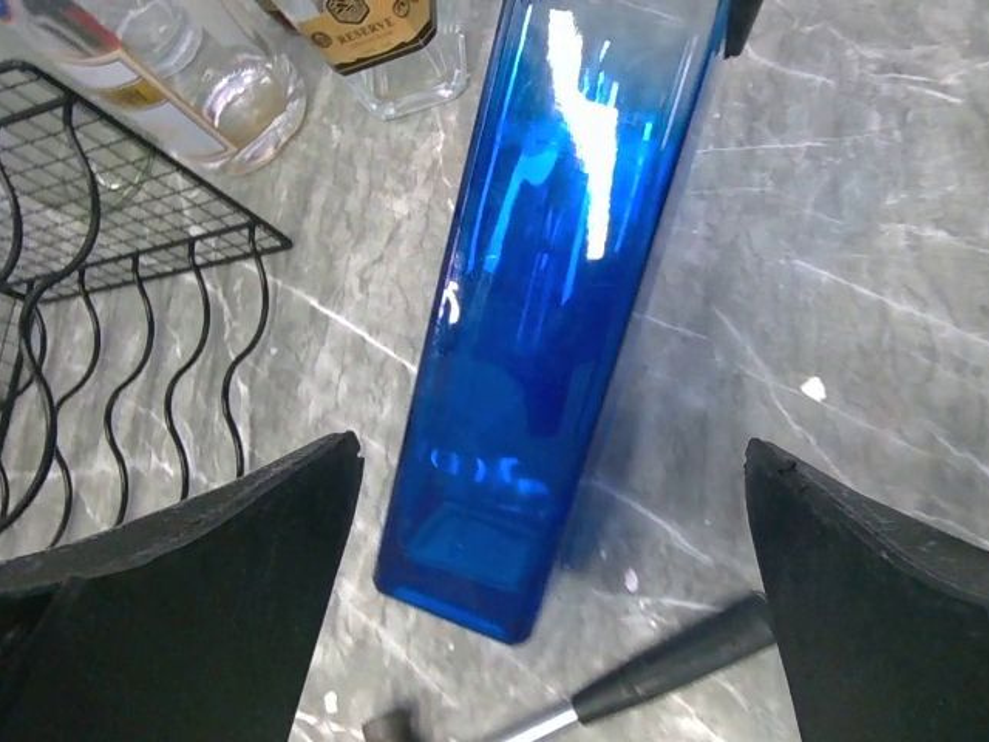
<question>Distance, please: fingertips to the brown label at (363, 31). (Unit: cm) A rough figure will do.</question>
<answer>around 27 centimeters</answer>
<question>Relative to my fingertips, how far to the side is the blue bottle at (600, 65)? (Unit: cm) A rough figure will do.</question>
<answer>1 centimeter to the right</answer>
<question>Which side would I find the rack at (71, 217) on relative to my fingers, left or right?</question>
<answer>left</answer>
